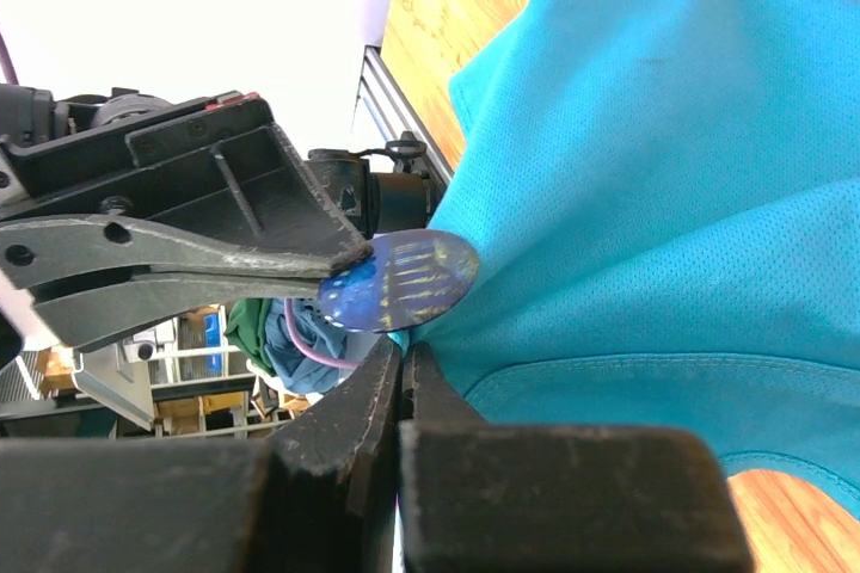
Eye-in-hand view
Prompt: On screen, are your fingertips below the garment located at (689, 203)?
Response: Yep

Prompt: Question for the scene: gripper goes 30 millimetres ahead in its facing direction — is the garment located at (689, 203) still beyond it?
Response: Yep

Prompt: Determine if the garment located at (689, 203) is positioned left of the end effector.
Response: Nope

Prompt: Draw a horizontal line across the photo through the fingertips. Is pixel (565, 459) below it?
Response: Yep

